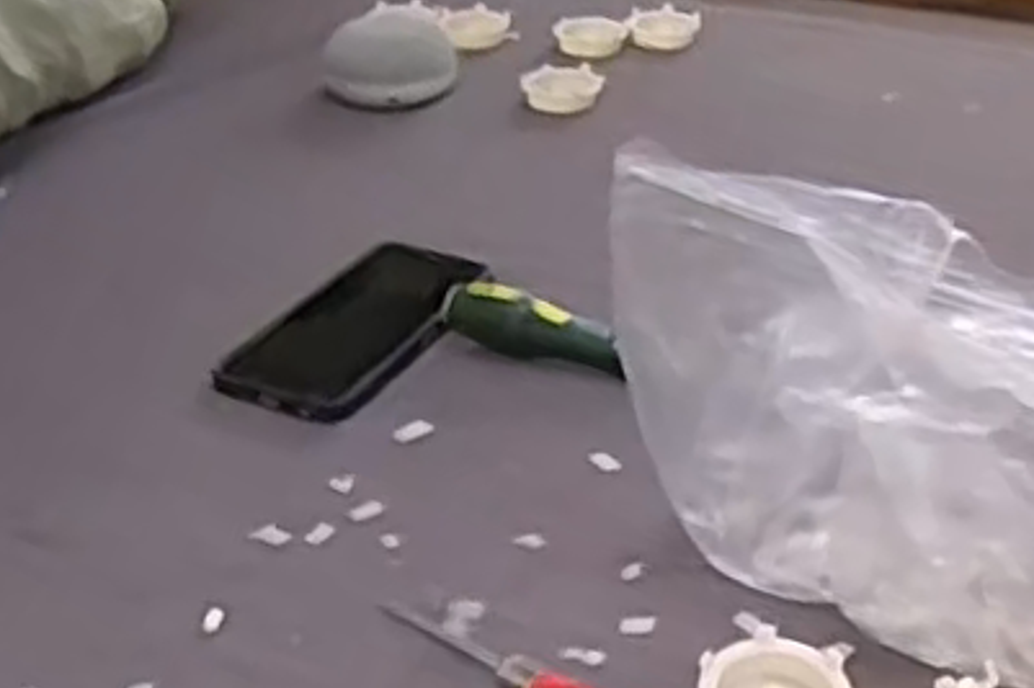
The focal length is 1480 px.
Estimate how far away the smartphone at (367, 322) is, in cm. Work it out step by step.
Opposite edges: (260, 406), (467, 258)
True size parallel to the image plane: about 13.1 cm
Size in the image = sqrt((467 - 260)^2 + (406 - 258)^2) = 254 px
Depth = focal length * true size / size in the image = 1480 * 13.1 / 254 = 76.3 cm
